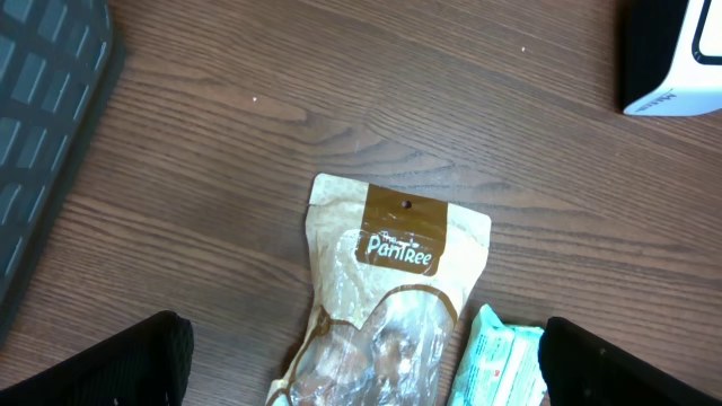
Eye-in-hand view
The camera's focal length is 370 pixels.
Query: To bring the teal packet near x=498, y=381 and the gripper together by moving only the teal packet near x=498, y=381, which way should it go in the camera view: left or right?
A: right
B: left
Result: B
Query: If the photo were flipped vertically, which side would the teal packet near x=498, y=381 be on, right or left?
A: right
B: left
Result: A
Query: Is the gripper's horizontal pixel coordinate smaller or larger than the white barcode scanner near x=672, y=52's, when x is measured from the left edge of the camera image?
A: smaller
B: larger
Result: A
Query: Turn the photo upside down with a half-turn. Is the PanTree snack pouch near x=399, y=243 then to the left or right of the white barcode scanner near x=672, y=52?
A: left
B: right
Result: B
